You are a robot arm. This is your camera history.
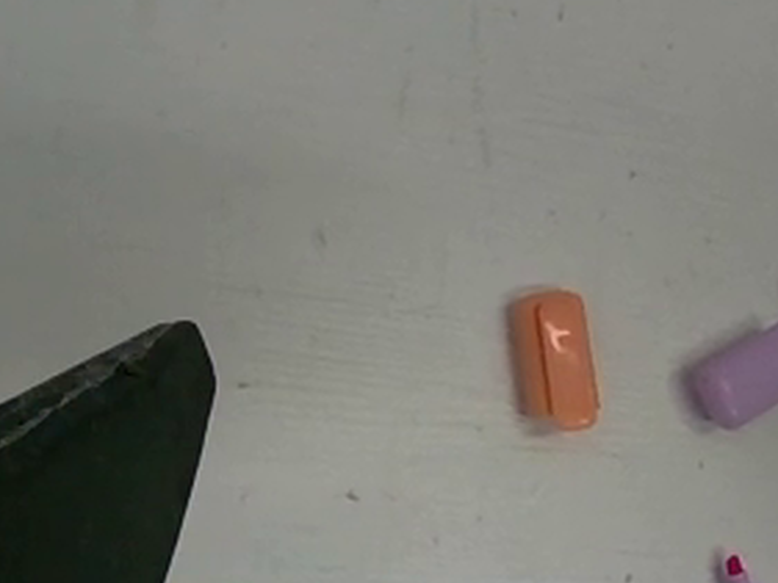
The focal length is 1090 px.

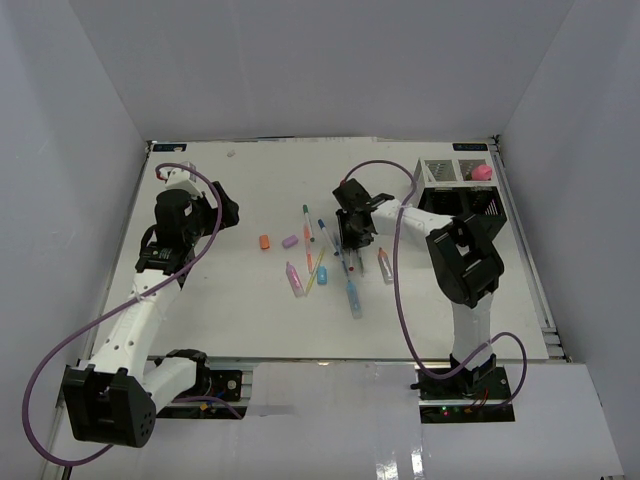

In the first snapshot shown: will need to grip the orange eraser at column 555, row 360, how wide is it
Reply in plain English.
Looks like 1.0 inches.
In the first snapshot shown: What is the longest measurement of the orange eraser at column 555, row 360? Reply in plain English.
I'd say 1.8 inches.
